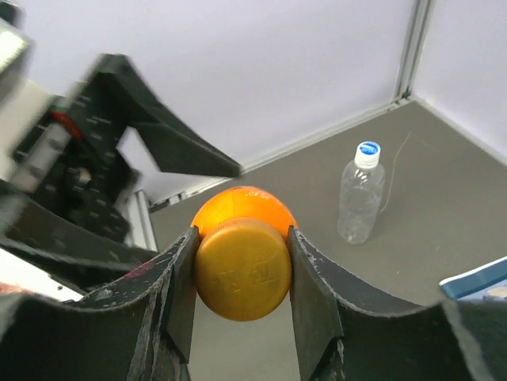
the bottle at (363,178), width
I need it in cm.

6

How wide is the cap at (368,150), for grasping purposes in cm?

3

